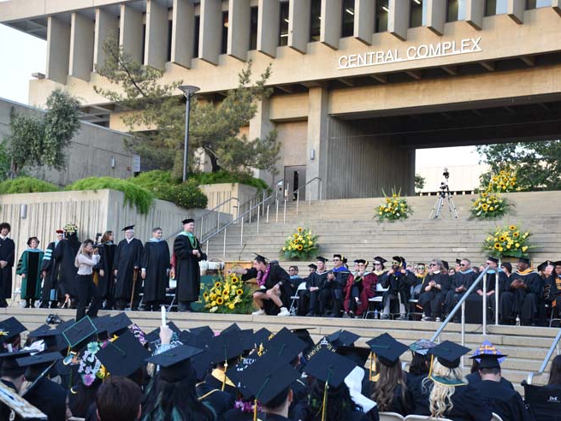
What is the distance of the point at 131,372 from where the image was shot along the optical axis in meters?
5.44

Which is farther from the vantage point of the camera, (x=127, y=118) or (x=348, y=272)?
(x=127, y=118)

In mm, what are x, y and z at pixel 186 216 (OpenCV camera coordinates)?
(-2524, 173, 22755)

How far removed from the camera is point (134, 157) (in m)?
28.6

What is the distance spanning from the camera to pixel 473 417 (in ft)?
18.8

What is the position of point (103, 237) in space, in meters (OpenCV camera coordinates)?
(-3.54, 0.54, 16.82)

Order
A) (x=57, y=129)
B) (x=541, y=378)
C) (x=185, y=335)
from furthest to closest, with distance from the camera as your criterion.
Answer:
(x=57, y=129)
(x=541, y=378)
(x=185, y=335)

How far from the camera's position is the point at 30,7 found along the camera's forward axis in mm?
33765

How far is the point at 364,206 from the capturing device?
2506cm

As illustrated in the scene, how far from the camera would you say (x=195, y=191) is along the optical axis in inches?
906

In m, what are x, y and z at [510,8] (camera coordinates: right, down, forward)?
(6.61, -5.83, 24.42)

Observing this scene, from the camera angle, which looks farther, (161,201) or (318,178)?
(318,178)

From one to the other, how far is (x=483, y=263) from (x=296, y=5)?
515 inches

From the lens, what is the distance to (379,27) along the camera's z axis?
1145 inches

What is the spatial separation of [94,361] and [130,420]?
2.41m

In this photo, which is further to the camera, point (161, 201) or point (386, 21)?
point (386, 21)

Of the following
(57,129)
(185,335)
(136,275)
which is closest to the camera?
(185,335)

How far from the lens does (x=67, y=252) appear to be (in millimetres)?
15987

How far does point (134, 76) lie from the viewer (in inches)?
1042

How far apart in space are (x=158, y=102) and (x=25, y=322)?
41.2 feet

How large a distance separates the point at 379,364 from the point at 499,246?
13.5 m

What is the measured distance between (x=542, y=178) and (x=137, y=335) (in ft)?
96.9

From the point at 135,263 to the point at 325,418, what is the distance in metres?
11.3
